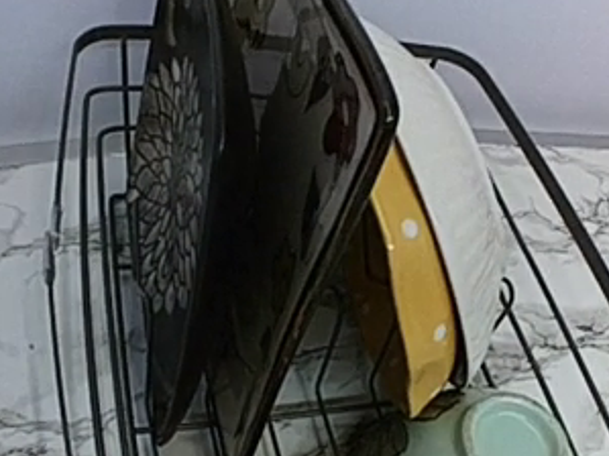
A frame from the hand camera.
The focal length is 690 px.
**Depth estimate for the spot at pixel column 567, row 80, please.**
Around 59.3 centimetres

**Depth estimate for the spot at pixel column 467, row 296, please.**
Around 26.0 centimetres

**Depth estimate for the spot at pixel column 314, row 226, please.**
Around 21.4 centimetres

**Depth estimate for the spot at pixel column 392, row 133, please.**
Around 18.0 centimetres

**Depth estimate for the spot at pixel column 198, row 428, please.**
Around 34.3 centimetres

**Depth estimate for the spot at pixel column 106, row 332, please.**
Around 37.1 centimetres

